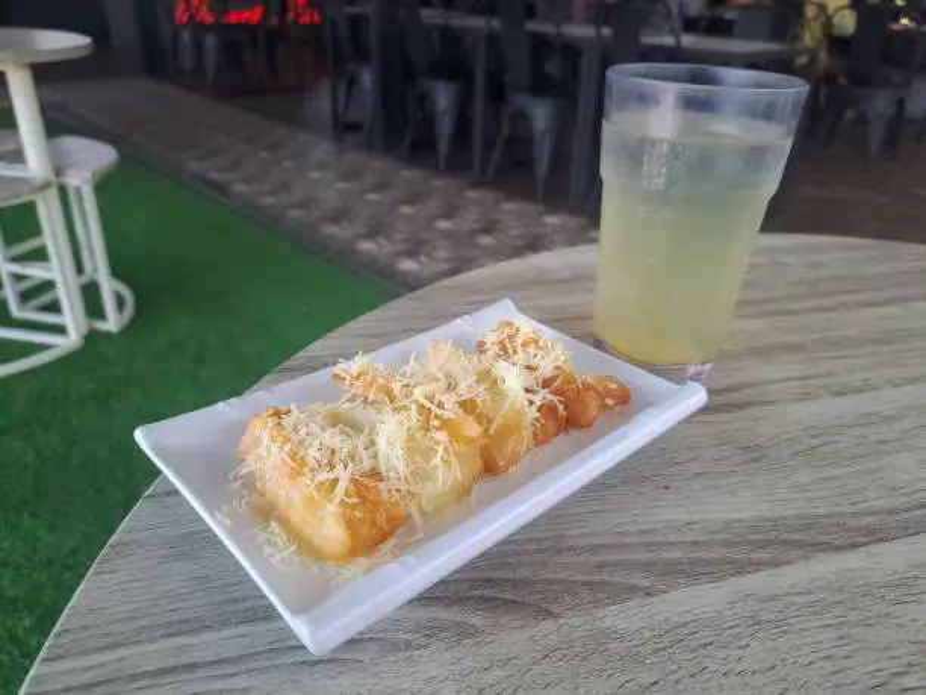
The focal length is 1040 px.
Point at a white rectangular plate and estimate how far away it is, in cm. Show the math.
Location: (448, 532)
Edges: (208, 523), (702, 405)
Apparent size = sqrt((702 - 208)^2 + (523 - 405)^2) = 508 px
Physical size: about 18.0 cm
Depth = focal length * physical size / apparent size = 1040 * 18.0 / 508 = 36.9 cm
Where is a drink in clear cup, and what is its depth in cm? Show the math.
Location: (683, 205)
Edges: (646, 365), (716, 68)
Apparent size = sqrt((716 - 646)^2 + (365 - 68)^2) = 305 px
Physical size: about 13.5 cm
Depth = focal length * physical size / apparent size = 1040 * 13.5 / 305 = 46.0 cm
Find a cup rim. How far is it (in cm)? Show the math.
Location: (727, 85)
Edges: (605, 71), (808, 85)
Apparent size = sqrt((808 - 605)^2 + (85 - 71)^2) = 203 px
Physical size: about 8.9 cm
Depth = focal length * physical size / apparent size = 1040 * 8.9 / 203 = 45.6 cm
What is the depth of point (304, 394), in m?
0.424
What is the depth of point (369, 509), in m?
0.350
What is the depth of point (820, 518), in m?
0.385
